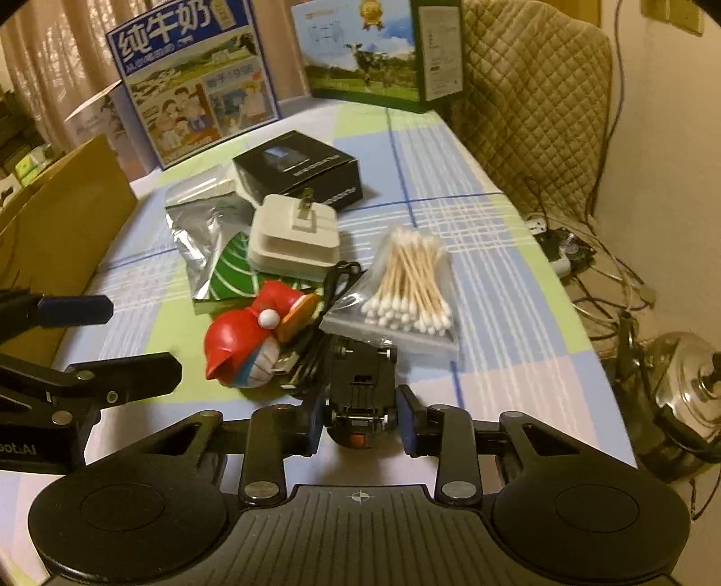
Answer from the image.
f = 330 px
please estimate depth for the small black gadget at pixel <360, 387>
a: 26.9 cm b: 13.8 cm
b
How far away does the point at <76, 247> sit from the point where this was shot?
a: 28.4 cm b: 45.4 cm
a
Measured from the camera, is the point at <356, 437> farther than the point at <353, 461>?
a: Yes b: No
b
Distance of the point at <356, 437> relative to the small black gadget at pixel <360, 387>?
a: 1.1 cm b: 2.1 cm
b
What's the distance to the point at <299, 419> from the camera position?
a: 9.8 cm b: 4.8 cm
a
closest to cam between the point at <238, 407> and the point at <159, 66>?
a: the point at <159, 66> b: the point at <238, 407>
b
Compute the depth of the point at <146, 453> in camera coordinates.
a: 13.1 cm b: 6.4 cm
b
